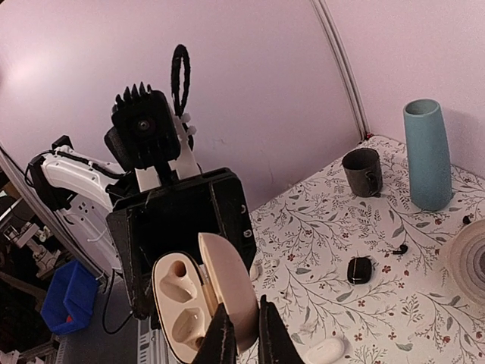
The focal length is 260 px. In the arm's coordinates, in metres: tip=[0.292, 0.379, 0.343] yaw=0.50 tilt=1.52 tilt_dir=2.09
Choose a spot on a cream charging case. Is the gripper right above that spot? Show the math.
Cream charging case: at (189, 296)
Going straight down, the gripper lands at: (246, 312)
Gap right in the image ≈ -0.023 m
Gap up in the image ≈ 0.009 m
Image right, in the arm's axes = (cos(yaw), sin(yaw)) = (cos(0.50), sin(0.50)) = (0.878, 0.479)
Image up, in the arm's axes = (-sin(yaw), cos(yaw)) = (-0.479, 0.878)
Move = gap right · image right + gap up · image up = -0.023 · (0.878, 0.479) + 0.009 · (-0.479, 0.878) = (-0.025, -0.003) m
Goal = tip + move = (0.292, 0.379) + (-0.025, -0.003) = (0.267, 0.376) m
Length of the move = √((-0.025)² + (-0.003)²) = 0.025 m
Lined up (within 0.02 m)? 0.025 ≥ 0.02, so no
